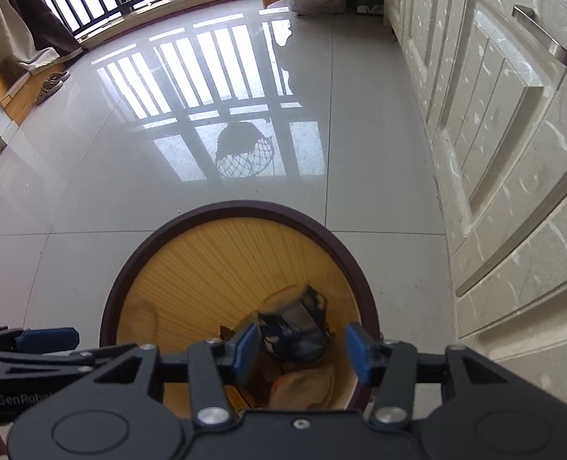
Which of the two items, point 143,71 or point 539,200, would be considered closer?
point 539,200

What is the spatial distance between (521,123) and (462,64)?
0.182 metres

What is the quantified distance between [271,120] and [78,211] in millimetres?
591

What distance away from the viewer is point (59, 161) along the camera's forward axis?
0.893 metres

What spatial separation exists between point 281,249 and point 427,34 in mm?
511

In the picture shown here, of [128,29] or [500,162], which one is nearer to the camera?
[500,162]

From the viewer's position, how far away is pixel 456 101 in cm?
36.0

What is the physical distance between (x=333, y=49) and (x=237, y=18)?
0.642m

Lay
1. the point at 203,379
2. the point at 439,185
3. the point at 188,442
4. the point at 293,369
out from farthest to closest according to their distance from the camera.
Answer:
the point at 439,185
the point at 293,369
the point at 203,379
the point at 188,442

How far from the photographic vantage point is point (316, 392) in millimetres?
341

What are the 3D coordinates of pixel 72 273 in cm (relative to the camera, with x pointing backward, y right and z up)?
(-62.0, -53.3, -9.6)

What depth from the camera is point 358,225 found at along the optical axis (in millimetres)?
542

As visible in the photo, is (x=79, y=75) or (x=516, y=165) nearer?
(x=516, y=165)

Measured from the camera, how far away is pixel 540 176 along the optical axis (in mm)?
176

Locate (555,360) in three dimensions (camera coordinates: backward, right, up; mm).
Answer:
(-136, 195, -91)

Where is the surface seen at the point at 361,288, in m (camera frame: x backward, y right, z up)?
(-0.219, 0.058, -0.043)

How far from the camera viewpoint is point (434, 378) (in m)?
0.079

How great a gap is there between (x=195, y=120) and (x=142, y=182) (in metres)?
0.230

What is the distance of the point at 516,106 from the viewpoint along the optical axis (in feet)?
0.661

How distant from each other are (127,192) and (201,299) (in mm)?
495

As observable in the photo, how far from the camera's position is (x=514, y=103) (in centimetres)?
20.3

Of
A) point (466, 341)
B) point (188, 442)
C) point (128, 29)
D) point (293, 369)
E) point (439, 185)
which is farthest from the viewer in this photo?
point (128, 29)

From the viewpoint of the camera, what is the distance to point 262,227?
0.946ft
